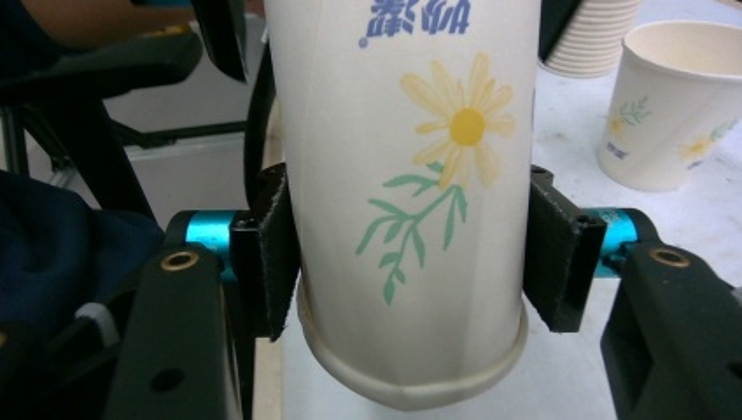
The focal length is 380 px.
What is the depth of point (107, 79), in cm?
35.1
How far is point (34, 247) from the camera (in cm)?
26.1
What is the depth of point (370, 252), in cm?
7.7
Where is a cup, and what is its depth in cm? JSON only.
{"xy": [405, 74], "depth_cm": 6.7}
